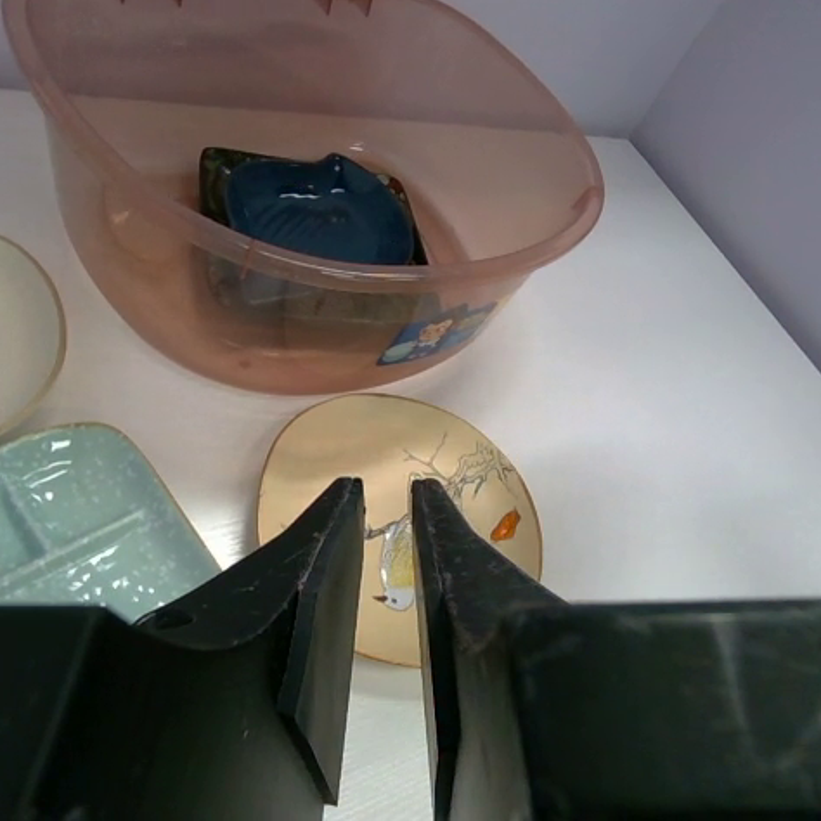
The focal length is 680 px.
Along the tool axis, the orange-tan round plate at (388, 440) sits beyond the tool tip by 0.216 metres.
